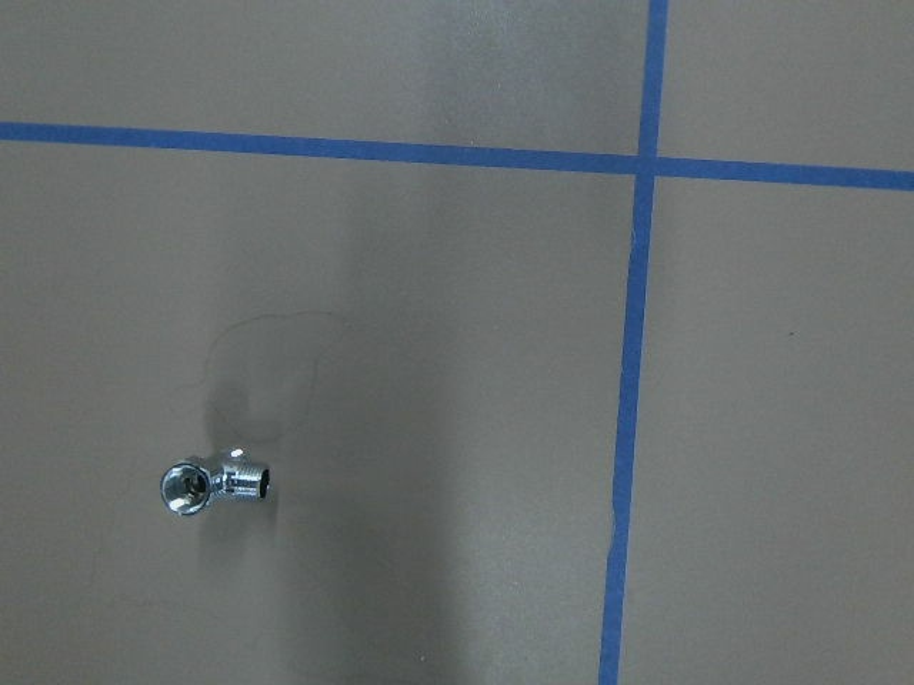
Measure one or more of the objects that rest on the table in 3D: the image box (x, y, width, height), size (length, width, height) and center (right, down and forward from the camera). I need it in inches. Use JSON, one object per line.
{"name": "silver metal pipe elbow", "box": [160, 448, 110, 67], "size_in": [1.7, 1.0, 2.2], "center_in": [-4.5, 2.6, 13.1]}

